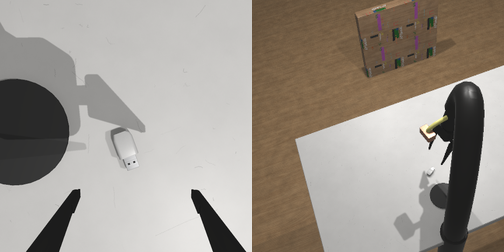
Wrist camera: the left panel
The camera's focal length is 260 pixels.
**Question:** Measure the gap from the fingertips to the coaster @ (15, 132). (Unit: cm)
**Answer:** The gap is 14.1 centimeters.

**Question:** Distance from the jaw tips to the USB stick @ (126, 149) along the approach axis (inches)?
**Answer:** Something like 3.0 inches.

